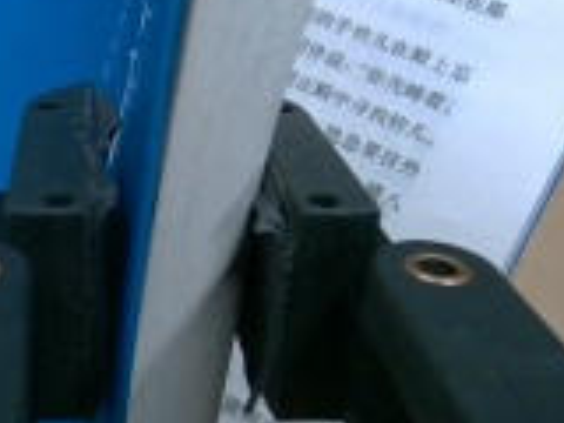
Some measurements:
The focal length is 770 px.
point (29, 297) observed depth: 7.0 cm
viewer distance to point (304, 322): 8.5 cm
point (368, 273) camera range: 8.2 cm
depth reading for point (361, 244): 8.4 cm
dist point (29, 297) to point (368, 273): 3.4 cm
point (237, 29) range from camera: 8.0 cm
